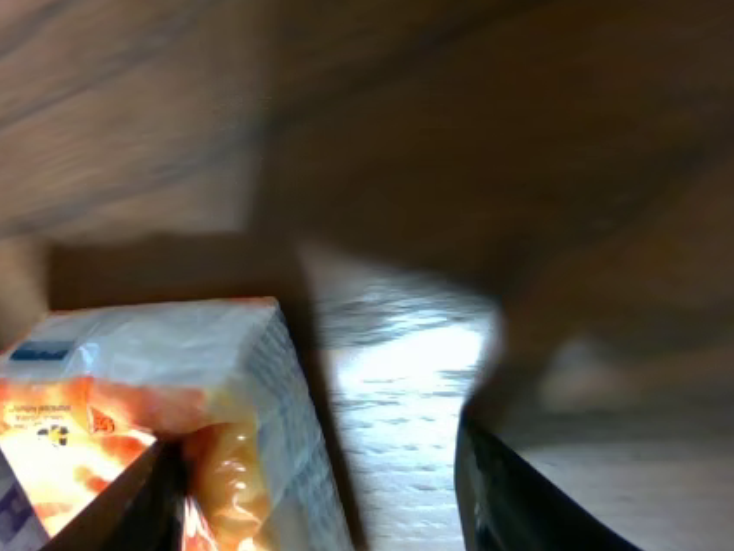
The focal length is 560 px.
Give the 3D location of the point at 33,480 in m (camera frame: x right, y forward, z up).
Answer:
(-0.056, 0.088, -0.035)

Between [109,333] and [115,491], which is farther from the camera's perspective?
[109,333]

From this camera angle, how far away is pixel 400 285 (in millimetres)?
86

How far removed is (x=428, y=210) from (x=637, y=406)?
0.043m

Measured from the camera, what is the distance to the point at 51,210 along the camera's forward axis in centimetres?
9.3

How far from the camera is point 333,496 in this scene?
0.342ft

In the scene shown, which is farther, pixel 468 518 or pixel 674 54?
pixel 468 518

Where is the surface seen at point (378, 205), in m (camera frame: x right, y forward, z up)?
(0.001, 0.081, 0.010)

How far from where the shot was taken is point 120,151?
3.34 inches

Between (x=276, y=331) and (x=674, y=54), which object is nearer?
(x=674, y=54)

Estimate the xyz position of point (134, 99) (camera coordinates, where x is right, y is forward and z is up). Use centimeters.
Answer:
(-3.5, 8.0, 2.6)

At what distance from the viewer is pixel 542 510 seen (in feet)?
0.222

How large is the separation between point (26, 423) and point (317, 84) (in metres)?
0.069

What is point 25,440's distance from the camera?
85 mm

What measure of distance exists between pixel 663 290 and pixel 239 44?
0.214ft

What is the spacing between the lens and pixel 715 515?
0.308 feet

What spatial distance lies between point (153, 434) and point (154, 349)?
1.3 cm

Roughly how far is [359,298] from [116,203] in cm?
4.3

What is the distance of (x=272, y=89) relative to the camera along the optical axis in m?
0.076

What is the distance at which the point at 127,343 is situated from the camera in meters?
0.087

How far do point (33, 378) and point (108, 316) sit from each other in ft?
0.057
